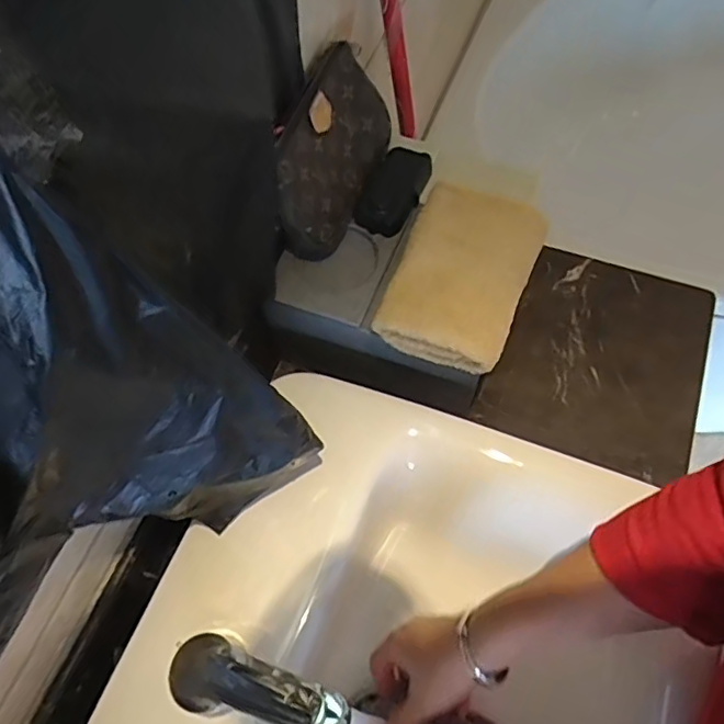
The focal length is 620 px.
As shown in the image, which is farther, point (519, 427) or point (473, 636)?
point (519, 427)

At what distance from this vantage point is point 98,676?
0.524 meters

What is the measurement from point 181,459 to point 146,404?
72mm

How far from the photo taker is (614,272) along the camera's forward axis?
0.805 m

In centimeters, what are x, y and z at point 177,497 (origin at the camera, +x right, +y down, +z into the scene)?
(-13.3, 9.7, 44.6)

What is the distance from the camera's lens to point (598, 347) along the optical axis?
0.735 meters

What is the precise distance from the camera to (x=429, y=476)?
599mm

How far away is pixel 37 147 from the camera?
10.47 inches

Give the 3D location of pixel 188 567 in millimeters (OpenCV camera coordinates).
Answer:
(-153, 180, 545)

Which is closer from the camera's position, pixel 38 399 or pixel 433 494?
pixel 38 399

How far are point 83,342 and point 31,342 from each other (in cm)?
2.3

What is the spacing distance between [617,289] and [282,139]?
45.9 cm

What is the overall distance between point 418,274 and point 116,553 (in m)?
0.359

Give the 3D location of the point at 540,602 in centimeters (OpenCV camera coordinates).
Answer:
(12.3, 16.6, 42.9)

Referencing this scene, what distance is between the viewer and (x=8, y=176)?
0.814 ft

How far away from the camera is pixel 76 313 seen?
0.957ft

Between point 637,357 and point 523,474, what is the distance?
251mm

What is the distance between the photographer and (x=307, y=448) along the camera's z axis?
19.34 inches

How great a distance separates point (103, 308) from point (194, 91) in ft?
0.719

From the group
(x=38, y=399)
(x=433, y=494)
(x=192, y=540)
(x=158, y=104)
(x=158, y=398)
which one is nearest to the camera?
(x=38, y=399)

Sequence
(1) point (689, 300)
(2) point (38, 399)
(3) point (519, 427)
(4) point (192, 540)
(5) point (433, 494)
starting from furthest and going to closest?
(1) point (689, 300)
(3) point (519, 427)
(5) point (433, 494)
(4) point (192, 540)
(2) point (38, 399)

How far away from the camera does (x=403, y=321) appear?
0.545m

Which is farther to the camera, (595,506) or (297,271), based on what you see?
(297,271)
